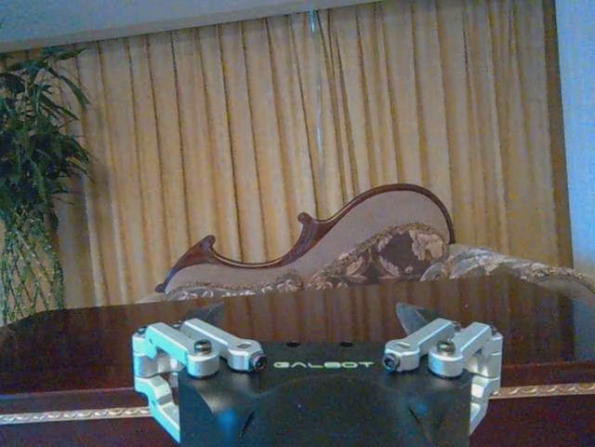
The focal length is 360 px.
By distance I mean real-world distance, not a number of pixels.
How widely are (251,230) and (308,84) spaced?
1103mm

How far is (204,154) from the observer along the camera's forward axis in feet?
8.561

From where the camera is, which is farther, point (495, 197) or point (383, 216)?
point (495, 197)

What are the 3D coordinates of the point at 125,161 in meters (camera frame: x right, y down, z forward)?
(-1.229, -0.475, 2.656)

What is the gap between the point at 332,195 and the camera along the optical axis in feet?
8.350

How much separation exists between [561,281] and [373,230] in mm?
924

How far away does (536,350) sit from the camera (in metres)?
0.457

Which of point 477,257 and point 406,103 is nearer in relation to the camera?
point 477,257

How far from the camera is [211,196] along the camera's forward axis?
262.3 cm

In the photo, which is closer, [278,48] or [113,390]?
[113,390]

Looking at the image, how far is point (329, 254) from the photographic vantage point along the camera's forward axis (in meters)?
1.995

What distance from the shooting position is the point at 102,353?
60.5 cm

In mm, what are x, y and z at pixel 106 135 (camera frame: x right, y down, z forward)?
(-1374, -667, 2655)

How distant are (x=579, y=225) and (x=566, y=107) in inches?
26.41

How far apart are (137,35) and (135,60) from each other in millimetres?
171

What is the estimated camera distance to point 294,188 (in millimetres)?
2578

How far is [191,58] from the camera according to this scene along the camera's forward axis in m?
2.585

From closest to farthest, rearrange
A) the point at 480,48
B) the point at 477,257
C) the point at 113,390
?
the point at 113,390
the point at 477,257
the point at 480,48

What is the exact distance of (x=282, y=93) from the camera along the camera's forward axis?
2.554 m

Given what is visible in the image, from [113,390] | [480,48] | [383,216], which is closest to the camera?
[113,390]

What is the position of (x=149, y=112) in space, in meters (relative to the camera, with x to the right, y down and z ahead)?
(-1.046, -0.826, 2.624)

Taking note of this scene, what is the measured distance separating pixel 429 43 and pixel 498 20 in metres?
0.478

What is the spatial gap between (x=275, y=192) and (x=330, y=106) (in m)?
0.709
